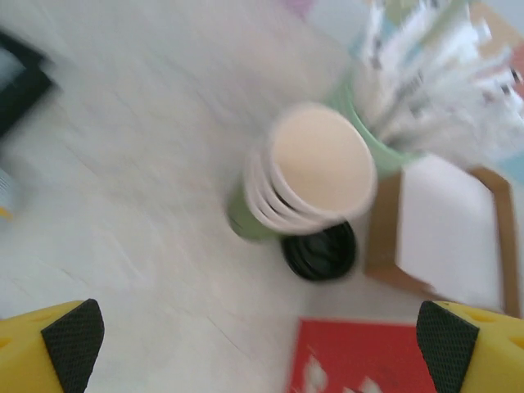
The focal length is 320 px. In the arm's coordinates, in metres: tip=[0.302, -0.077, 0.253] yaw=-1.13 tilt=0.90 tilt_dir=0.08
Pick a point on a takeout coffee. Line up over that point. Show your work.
Takeout coffee: pixel (319, 164)
Where the gripper would land: (151, 321)
Offset right in the image ≈ 0.102 m
Offset up in the image ≈ 0.119 m
Image right, in the arm's axes = (cos(yaw), sin(yaw)) = (cos(-1.13), sin(-1.13)) = (0.427, -0.904)
Image up, in the arm's axes = (-sin(yaw), cos(yaw)) = (0.904, 0.427)
Move = offset right × image right + offset up × image up = 0.102 × (0.427, -0.904) + 0.119 × (0.904, 0.427) = (0.151, -0.041) m
Target = tip + move = (0.302, -0.077) + (0.151, -0.041) = (0.453, -0.118) m
Distance to move = √(0.151² + (-0.041)²) = 0.156 m
Lined up before the move (within 0.02 m)? 0.156 ≥ 0.02, so no
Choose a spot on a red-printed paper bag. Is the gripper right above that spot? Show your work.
Red-printed paper bag: pixel (368, 360)
Where the gripper would land: (151, 321)
Offset right in the image ≈ 0.142 m
Offset up in the image ≈ -0.029 m
Image right, in the arm's axes = (cos(yaw), sin(yaw)) = (cos(-1.13), sin(-1.13)) = (0.427, -0.904)
Image up, in the arm's axes = (-sin(yaw), cos(yaw)) = (0.904, 0.427)
Move = offset right × image right + offset up × image up = 0.142 × (0.427, -0.904) + (-0.029) × (0.904, 0.427) = (0.034, -0.141) m
Target = tip + move = (0.302, -0.077) + (0.034, -0.141) = (0.336, -0.218) m
Distance to move = √(0.034² + (-0.141)²) = 0.145 m
Lined up (within 0.02 m)? 0.145 ≥ 0.02, so no
